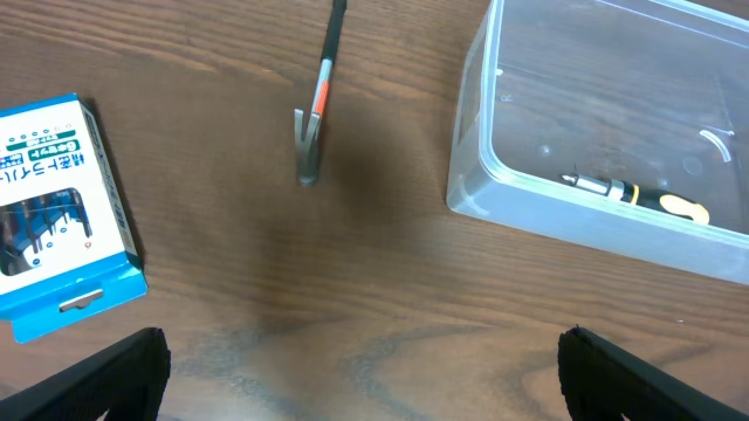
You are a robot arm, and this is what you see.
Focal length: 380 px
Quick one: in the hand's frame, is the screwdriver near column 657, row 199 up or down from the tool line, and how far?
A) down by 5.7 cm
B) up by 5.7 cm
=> A) down by 5.7 cm
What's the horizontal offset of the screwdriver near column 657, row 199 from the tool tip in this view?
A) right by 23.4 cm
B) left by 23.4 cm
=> A) right by 23.4 cm
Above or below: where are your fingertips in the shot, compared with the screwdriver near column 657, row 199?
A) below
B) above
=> A) below
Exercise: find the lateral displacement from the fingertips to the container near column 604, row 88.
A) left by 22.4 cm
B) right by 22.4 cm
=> B) right by 22.4 cm
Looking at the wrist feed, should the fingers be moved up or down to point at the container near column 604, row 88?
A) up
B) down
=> A) up
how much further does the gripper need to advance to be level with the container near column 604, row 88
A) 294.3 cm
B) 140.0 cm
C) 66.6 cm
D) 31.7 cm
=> D) 31.7 cm
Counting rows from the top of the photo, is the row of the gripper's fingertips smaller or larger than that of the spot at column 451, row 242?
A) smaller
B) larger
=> B) larger
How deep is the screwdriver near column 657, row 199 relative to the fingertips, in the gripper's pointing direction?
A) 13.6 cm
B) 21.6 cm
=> B) 21.6 cm
